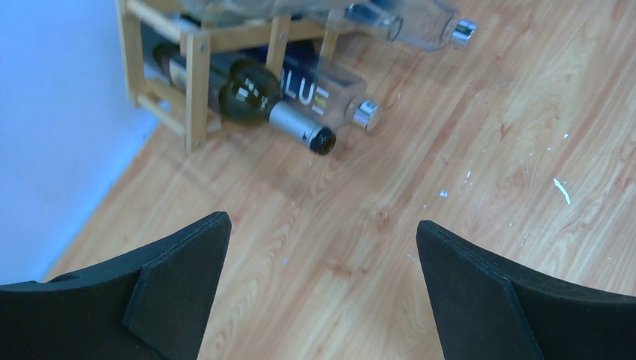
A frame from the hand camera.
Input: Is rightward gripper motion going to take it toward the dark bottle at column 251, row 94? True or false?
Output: False
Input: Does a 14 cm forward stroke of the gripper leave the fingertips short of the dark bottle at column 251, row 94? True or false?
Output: True
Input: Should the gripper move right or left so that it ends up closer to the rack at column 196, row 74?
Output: Left
